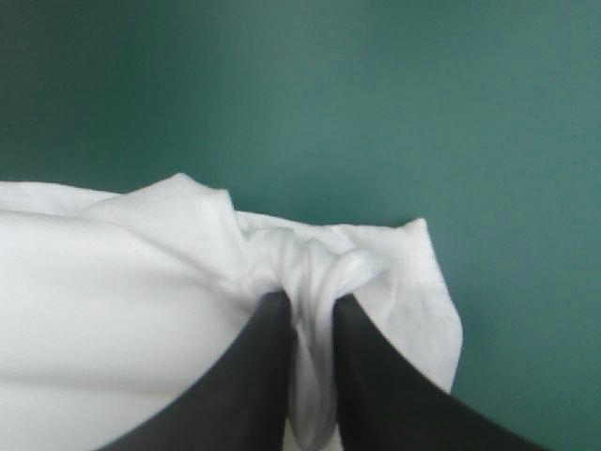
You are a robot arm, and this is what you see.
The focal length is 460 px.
How far away from the viewer does the T-shirt @ (315, 311) sit, in millimeters?
114
How far away from the viewer does the spot at (311, 214) sit, in millimeters?
158
How far away from the viewer does the spot at (439, 411) sit, in millimeters?
68
How far away from the viewer does the spot at (430, 310) sit, in millimeters?
139
How far away from the viewer does the spot at (496, 71) sit, in millimeters?
156
